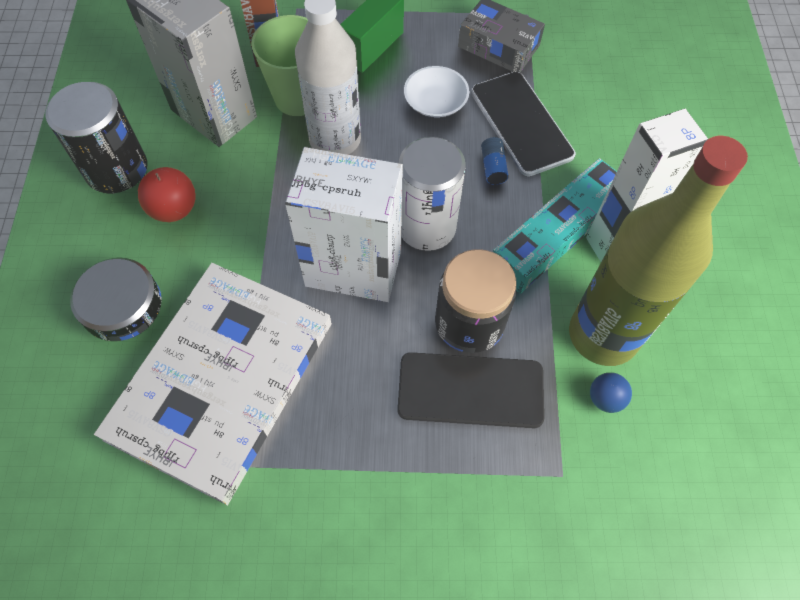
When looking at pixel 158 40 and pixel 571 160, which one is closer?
pixel 158 40

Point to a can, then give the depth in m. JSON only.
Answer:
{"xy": [97, 136], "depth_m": 0.732}

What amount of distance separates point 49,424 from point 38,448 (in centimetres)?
2.5

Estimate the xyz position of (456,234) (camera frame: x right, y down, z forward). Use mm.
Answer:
(64, -74, 798)

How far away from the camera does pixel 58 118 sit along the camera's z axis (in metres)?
0.728

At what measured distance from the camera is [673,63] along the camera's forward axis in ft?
3.012

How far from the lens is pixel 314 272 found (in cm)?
73.1

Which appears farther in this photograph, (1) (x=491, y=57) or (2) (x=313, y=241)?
(1) (x=491, y=57)

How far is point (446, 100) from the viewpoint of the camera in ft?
2.889

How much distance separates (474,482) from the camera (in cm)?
67.5

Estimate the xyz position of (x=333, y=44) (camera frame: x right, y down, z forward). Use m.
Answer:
(-0.067, -0.256, 0.705)

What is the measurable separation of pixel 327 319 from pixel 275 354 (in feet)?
0.210

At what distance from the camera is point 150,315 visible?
0.731m

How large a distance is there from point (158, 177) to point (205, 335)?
183 mm

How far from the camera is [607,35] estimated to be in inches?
36.98

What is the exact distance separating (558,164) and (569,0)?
0.287 m

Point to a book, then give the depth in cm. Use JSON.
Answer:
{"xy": [216, 382], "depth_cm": 69.2}

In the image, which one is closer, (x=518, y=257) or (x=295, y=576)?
(x=295, y=576)

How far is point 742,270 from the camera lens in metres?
0.781
